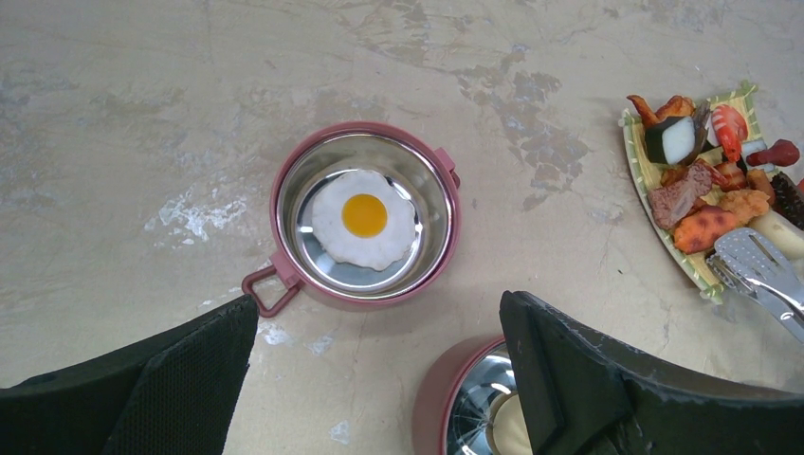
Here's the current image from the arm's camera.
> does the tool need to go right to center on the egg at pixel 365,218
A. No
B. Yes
A.
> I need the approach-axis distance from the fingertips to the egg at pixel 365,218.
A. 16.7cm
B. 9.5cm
A.
